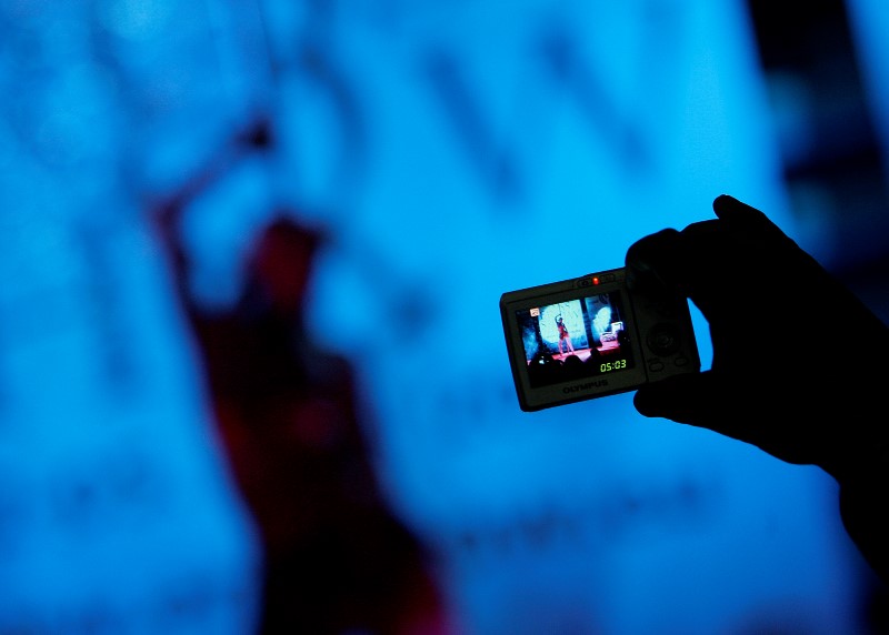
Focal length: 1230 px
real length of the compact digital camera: 8.9 cm
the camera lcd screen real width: 5.1 cm
